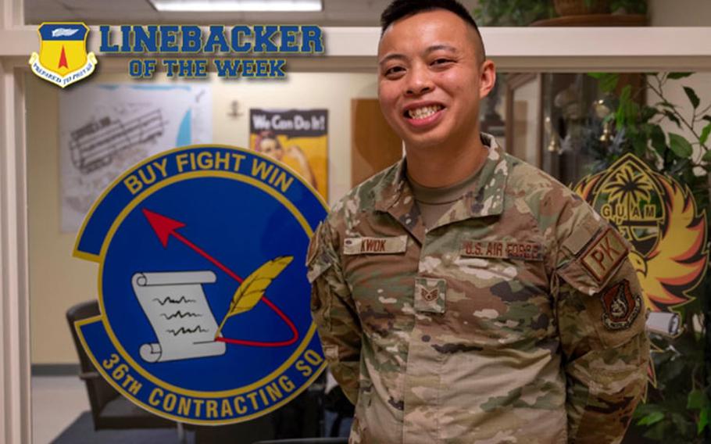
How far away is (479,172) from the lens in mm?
1428

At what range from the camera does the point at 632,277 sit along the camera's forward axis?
4.50 feet

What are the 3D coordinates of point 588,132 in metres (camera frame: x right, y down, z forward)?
(0.61, -0.23, 1.95)

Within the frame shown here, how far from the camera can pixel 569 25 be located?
1862mm

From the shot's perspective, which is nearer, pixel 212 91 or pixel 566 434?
pixel 566 434

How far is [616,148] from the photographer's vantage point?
1.93m

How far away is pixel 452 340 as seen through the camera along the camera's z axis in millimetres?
1367

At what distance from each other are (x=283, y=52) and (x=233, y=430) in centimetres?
98

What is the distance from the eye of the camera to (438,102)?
1.35 m

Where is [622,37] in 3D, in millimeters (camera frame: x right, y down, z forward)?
(658, -456, 1838)

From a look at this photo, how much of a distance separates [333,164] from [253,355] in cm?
53

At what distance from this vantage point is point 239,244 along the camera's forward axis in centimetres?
191

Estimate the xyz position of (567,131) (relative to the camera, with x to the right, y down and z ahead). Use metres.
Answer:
(0.56, -0.24, 1.97)

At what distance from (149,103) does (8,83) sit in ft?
1.18

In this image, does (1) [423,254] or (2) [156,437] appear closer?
(1) [423,254]

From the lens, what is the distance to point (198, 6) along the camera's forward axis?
188 cm

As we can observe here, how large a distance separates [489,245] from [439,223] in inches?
4.0

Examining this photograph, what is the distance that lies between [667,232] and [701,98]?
356mm

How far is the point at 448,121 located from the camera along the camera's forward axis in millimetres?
1350

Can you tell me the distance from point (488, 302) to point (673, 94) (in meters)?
0.93

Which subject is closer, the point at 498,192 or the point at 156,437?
the point at 498,192
